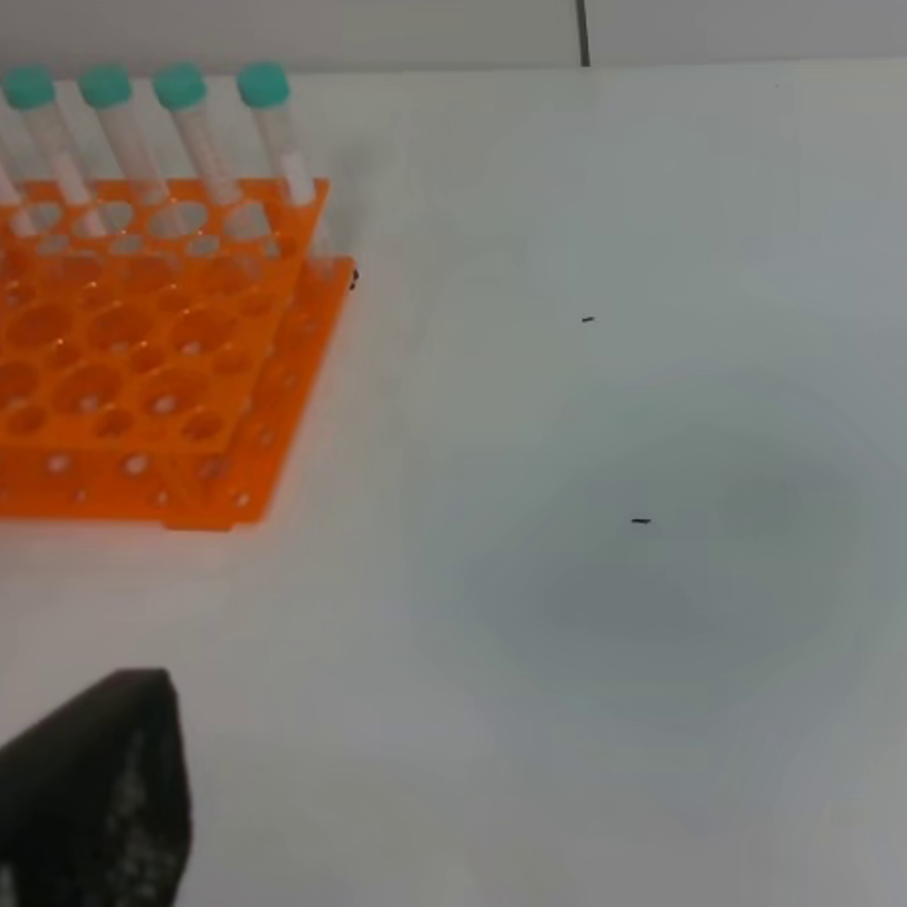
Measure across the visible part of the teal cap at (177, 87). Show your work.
True size ≈ 2.1 cm
Endpoints: (158, 94), (203, 79)
Size in pixels = √((203 - 158)² + (94 - 79)²) = 47 px
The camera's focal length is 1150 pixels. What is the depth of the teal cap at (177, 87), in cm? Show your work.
Distance from the camera = focal length × true size / size in pixels = 1150 × 2.1 / 47 = 51.4 cm
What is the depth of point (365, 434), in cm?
52.1
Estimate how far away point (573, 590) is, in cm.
45.1
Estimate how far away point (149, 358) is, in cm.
49.6
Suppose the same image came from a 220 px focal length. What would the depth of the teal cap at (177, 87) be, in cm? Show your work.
Distance from the camera = focal length × true size / size in pixels = 220 × 2.1 / 47 = 9.8 cm
